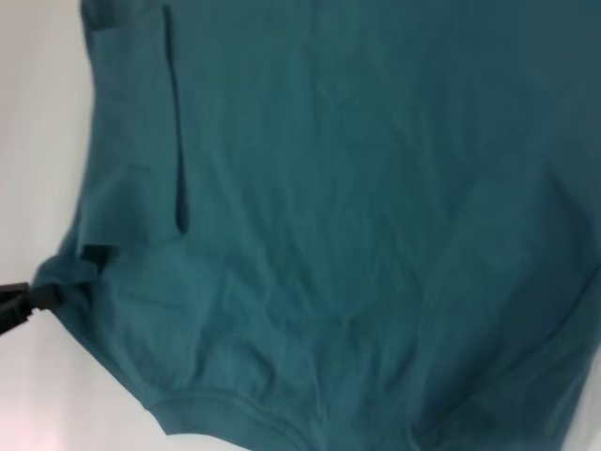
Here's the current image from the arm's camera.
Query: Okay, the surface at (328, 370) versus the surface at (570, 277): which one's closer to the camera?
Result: The surface at (570, 277).
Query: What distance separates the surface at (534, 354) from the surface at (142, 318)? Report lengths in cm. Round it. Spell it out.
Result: Twenty-nine centimetres.
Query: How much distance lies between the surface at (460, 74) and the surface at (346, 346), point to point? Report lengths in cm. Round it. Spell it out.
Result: Fifteen centimetres.
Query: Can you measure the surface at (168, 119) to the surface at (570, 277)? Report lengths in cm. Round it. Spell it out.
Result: Thirty-one centimetres.
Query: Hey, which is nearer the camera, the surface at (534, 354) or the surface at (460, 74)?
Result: The surface at (534, 354).
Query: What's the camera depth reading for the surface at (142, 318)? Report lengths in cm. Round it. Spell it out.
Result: Forty-three centimetres.
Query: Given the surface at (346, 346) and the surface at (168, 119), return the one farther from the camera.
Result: The surface at (168, 119).
